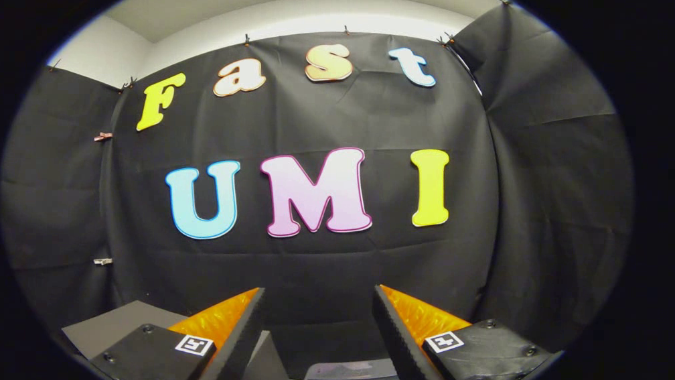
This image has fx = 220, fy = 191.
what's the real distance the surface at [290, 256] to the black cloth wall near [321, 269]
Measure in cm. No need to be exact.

12 cm

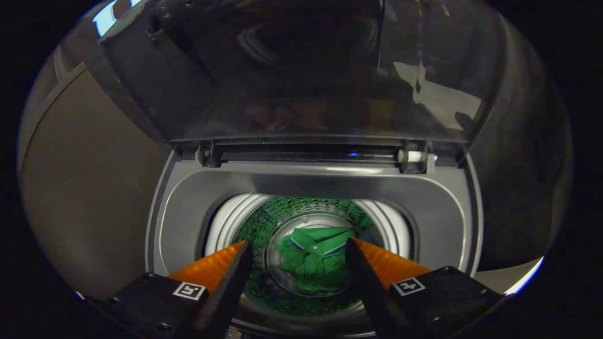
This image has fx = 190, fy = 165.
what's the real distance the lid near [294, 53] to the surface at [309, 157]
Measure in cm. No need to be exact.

12 cm

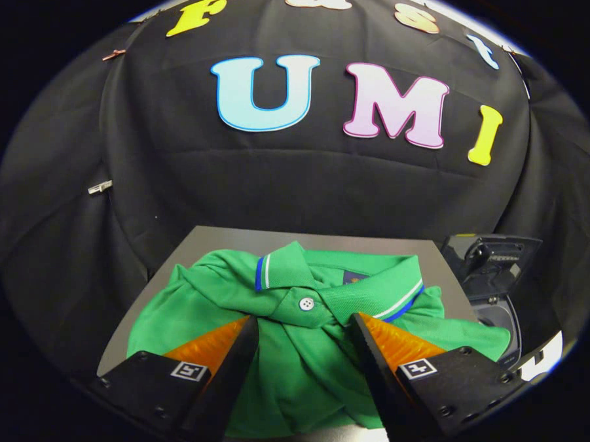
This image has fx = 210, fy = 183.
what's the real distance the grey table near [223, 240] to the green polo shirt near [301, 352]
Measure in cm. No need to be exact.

23 cm

